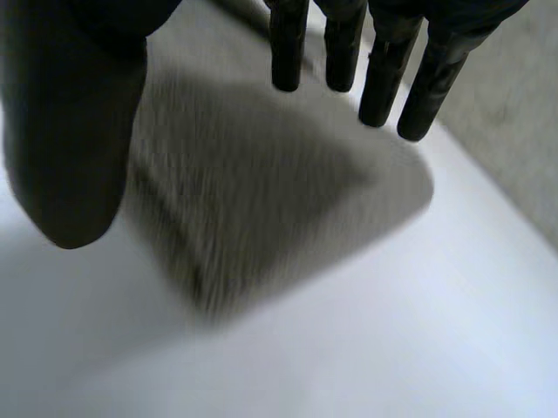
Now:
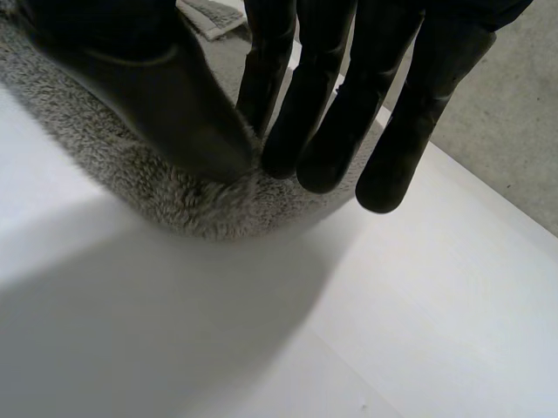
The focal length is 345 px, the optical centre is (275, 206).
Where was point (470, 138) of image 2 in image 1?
[523, 173]
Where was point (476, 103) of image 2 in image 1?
[539, 138]
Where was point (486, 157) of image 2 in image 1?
[535, 196]
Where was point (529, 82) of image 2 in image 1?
out of view
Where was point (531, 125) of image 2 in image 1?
out of view
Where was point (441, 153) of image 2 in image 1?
[488, 184]
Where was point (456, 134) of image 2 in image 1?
[509, 166]
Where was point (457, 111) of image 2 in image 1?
[516, 142]
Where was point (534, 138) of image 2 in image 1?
out of view
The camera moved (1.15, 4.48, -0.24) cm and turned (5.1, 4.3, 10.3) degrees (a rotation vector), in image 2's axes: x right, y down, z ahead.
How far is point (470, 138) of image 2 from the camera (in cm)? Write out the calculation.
In image 1: (523, 173)
Lens distortion: small
Corrected for the turn = (523, 173) rotated by (-5.1, -4.3, -10.3) degrees = (477, 165)
Parallax in y = 165 - 138 = 27 px
Pixels from centre = 165 - 206 = -41 px
Depth = (focal length * move down - pixels from centre * move ahead) / parallax = (345 * 4.48 - (-41) * (-0.24)) / 27 = (1545.6 - 9.84) / 27 = 1535.76 / 27 = 56.9 cm
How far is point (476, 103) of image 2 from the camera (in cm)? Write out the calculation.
In image 1: (539, 138)
Lens distortion: small
Corrected for the turn = (539, 138) rotated by (-5.1, -4.3, -10.3) degrees = (484, 131)
Parallax in y = 131 - 103 = 28 px
Pixels from centre = 131 - 206 = -75 px
Depth = (focal length * move down - pixels from centre * move ahead) / parallax = (345 * 4.48 - (-75) * (-0.24)) / 28 = (1545.6 - 18) / 28 = 1527.6 / 28 = 54.6 cm
